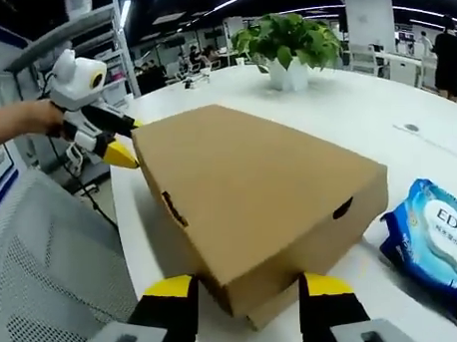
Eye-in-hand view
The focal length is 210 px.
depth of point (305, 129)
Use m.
0.415 meters
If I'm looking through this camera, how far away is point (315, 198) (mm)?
109 millimeters
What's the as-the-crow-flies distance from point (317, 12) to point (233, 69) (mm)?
5529 millimeters
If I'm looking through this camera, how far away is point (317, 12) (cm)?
446.0 centimeters
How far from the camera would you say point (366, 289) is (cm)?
13.7 centimeters
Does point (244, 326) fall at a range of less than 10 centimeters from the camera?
Nope
